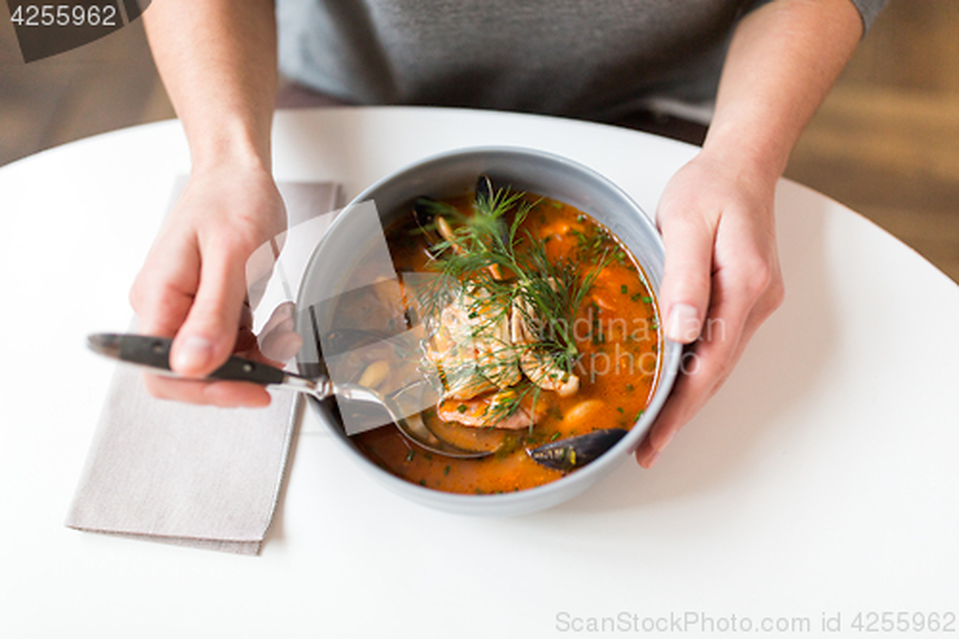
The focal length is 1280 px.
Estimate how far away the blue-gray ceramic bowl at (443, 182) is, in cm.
62.3
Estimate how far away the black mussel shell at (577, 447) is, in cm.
59.4
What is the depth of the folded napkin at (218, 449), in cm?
64.1
